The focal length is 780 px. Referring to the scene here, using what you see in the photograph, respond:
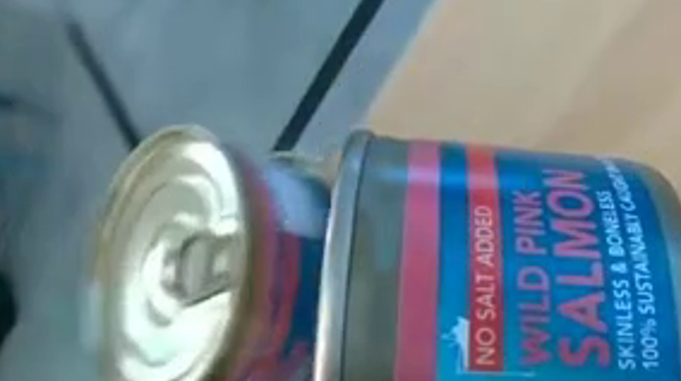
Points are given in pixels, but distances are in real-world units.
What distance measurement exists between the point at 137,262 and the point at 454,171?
0.545 ft

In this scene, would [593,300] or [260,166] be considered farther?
[260,166]

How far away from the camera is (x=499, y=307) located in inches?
3.24

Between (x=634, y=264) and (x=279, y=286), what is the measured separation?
5.22 inches

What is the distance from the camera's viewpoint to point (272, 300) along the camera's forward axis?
0.677 feet

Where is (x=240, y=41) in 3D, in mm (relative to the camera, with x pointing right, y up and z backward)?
(-254, 382, -2125)

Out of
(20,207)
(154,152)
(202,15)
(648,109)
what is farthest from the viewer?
(20,207)

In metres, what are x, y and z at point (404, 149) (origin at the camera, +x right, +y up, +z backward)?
(0.008, 0.005, -0.101)

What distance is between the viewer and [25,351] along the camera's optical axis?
2.79 m

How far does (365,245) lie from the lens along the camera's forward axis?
0.09m

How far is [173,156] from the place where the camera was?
0.784 ft

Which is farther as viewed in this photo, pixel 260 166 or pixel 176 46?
pixel 176 46

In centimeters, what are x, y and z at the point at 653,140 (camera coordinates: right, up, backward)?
(8.9, 1.4, -21.5)

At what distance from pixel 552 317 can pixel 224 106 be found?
208.8cm

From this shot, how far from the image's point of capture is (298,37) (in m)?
1.94

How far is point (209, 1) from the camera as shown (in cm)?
227.6

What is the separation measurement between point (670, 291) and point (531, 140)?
0.17 meters

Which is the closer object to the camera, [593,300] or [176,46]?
[593,300]

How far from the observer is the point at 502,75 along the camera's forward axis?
0.26 meters

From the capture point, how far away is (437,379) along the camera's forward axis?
0.258 ft

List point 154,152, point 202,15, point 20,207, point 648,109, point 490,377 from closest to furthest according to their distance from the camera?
point 490,377
point 648,109
point 154,152
point 202,15
point 20,207

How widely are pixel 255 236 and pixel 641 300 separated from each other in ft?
0.45
